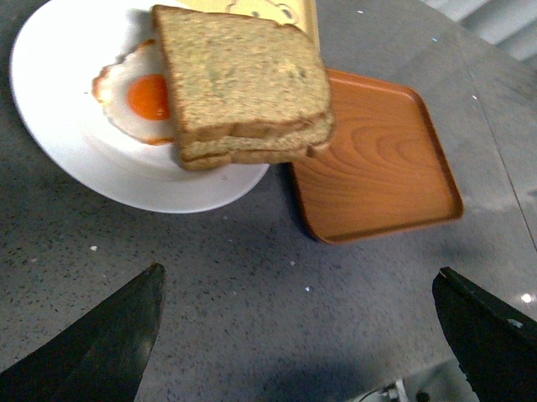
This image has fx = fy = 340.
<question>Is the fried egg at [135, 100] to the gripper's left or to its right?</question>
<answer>left</answer>
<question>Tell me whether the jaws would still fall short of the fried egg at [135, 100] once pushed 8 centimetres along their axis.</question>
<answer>Yes.</answer>
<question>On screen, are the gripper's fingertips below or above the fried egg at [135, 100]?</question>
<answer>Below.</answer>
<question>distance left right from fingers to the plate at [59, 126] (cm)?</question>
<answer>15.5 to the left</answer>
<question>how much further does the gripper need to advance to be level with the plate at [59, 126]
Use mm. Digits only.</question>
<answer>151</answer>
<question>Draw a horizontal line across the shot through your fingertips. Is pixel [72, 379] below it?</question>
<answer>Yes.</answer>
